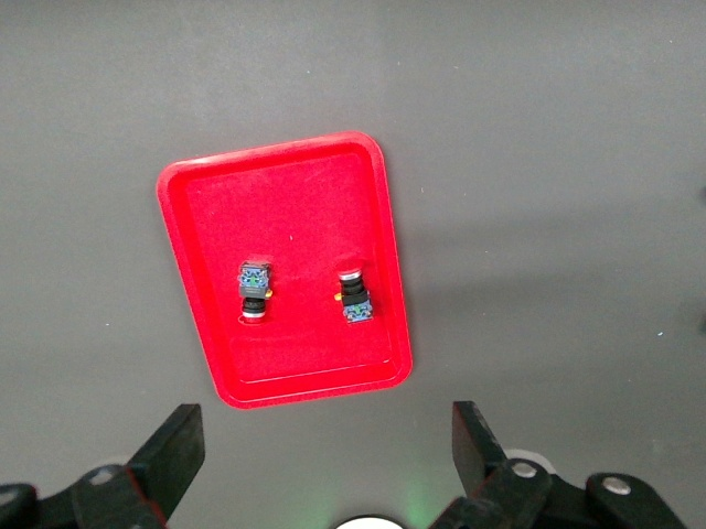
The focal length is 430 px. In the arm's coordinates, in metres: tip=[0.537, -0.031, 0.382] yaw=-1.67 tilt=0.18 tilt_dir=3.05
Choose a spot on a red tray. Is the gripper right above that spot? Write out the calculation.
Red tray: pixel (300, 206)
Spot straight below the gripper: (347, 237)
Error right in the picture ≈ -0.056 m
Error up in the picture ≈ 0.041 m
Picture right, in the arm's axes = (cos(yaw), sin(yaw)) = (cos(-1.67), sin(-1.67)) = (-0.099, -0.995)
Picture up, in the arm's axes = (-sin(yaw), cos(yaw)) = (0.995, -0.099)
Move = error right · picture right + error up · picture up = -0.056 · (-0.099, -0.995) + 0.041 · (0.995, -0.099) = (0.046, 0.052) m
Target = tip + move = (0.537, -0.031) + (0.046, 0.052) = (0.583, 0.021) m
Distance to move = √(0.046² + 0.052²) = 0.069 m
Lined up (within 0.02 m)? 0.069 ≥ 0.02, so no
